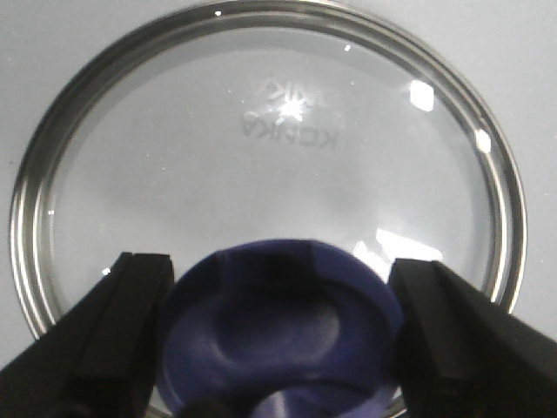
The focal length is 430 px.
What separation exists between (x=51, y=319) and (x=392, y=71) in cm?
14.4

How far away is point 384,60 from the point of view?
5.42 inches

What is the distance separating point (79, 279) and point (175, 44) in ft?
0.290

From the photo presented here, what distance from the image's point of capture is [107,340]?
0.376 ft

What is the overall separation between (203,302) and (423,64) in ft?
0.335

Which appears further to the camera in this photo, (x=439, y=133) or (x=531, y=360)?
(x=439, y=133)

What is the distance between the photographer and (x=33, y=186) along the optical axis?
14.1 centimetres

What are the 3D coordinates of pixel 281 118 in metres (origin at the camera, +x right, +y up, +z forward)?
(0.001, 0.024, 0.144)

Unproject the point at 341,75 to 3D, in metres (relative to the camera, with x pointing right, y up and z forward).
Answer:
(0.020, 0.037, 0.139)

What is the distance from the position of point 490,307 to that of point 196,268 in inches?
3.45

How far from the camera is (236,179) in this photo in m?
0.149

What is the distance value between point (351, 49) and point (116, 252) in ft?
0.348

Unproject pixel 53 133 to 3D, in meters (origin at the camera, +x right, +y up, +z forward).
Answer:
(-0.071, 0.018, 0.137)

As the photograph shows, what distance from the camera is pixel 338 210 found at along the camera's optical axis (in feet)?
0.503

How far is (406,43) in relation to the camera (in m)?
0.134

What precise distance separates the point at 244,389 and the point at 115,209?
0.239ft

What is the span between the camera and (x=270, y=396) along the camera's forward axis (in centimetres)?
12.5

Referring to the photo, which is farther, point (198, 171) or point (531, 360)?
point (198, 171)

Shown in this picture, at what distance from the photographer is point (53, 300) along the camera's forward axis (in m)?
0.154

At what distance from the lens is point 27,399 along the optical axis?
6.7 cm

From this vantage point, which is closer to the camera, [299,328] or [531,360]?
[531,360]
